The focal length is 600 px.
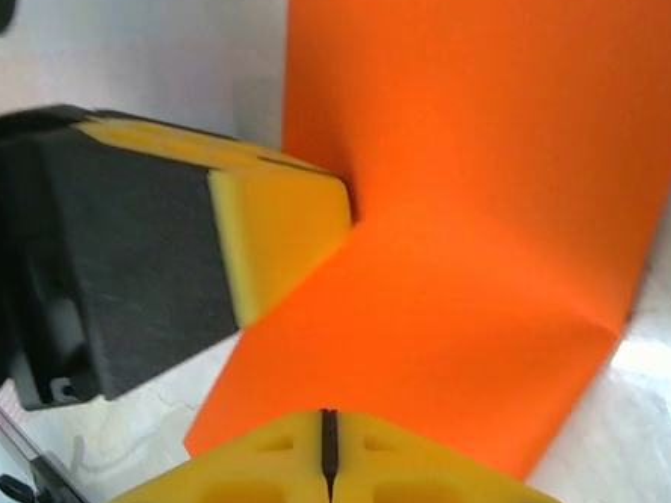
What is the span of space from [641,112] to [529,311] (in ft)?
0.148

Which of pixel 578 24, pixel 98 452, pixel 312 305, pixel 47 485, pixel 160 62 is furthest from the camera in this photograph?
pixel 47 485

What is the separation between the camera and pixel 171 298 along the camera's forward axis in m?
0.126

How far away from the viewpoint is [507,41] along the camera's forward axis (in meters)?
0.107

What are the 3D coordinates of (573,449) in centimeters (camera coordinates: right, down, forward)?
(4.9, 4.1, 12.6)

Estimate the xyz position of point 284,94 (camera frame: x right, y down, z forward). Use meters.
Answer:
(-0.013, -0.042, 0.155)

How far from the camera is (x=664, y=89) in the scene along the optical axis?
0.301 ft

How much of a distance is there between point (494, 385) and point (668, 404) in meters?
0.036

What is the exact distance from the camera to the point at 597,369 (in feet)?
0.380

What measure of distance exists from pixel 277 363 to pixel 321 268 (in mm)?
41

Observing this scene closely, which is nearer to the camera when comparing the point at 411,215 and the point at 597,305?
the point at 597,305

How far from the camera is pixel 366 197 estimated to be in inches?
5.72

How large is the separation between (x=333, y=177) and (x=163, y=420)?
0.635 ft

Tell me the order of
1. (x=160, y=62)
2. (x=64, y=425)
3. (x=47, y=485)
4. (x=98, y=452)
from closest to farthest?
1. (x=160, y=62)
2. (x=98, y=452)
3. (x=64, y=425)
4. (x=47, y=485)

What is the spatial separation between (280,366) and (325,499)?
123mm

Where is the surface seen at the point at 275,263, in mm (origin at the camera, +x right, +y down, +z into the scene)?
(-13, 3, 132)

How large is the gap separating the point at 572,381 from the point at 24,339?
117 mm

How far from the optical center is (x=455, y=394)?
14.4 cm

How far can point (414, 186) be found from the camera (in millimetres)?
133

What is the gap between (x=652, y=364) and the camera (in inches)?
4.25

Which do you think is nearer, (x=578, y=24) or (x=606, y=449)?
(x=578, y=24)

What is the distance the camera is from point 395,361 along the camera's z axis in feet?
0.511

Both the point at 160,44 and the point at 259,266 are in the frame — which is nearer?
the point at 259,266
